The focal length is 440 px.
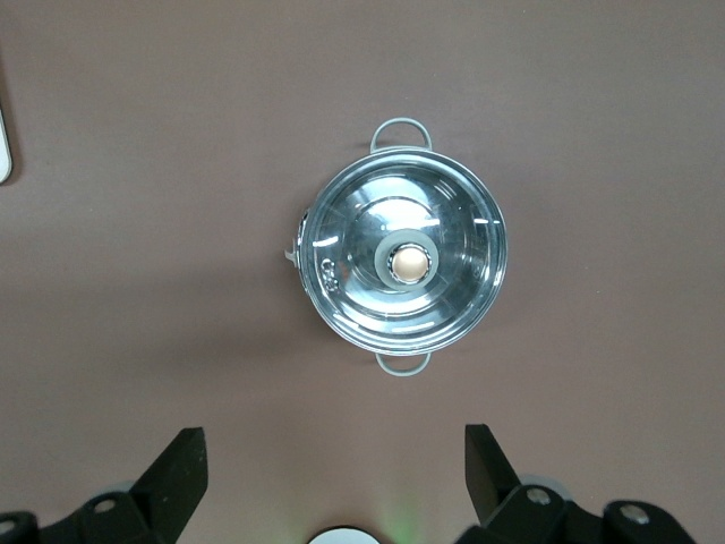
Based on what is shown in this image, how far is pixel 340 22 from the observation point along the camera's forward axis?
0.57m

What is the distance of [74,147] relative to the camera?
23.52 inches

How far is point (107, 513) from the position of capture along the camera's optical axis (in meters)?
0.10

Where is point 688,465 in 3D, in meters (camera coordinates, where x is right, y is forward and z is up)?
(0.524, 0.706, -0.311)

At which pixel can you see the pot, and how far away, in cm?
(401, 263), 44.2 cm

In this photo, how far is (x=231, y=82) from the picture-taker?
58.6 centimetres

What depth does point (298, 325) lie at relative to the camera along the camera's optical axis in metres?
0.65

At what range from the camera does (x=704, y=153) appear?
2.020 ft

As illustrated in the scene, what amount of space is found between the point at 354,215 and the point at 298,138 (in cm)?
15.5

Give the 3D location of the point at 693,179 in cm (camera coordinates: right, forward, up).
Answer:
(47.1, 62.2, 13.5)

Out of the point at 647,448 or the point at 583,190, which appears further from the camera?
the point at 647,448

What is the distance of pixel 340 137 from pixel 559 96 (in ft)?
1.00

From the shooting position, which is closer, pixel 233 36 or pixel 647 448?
pixel 233 36

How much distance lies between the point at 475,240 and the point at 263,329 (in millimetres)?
332

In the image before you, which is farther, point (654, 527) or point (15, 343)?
point (15, 343)

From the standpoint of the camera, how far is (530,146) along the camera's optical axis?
24.00 inches

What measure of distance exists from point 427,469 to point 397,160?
1.604ft

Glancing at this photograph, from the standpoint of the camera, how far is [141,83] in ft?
1.92
